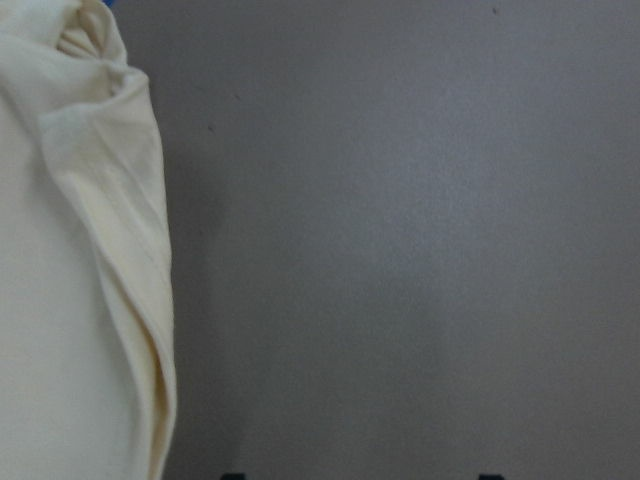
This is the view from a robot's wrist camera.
Less than 10 centimeters from the camera: is that where the surface at (594, 64) is? Yes or no? No
Distance, the surface at (594, 64) to the surface at (212, 225)? (in cm) Roughly is fine. 24 centimeters
Estimate depth: the surface at (41, 351). (in cm) Roughly is fine. 18 centimeters
Say the depth of the surface at (124, 387). (in cm) Roughly is fine. 18 centimeters
From the camera, how far is the surface at (264, 332)? (in cm) Roughly is fine. 20 centimeters
how far between the surface at (41, 351) and the surface at (124, 387)
(in cm) Roughly is fine. 4 centimeters
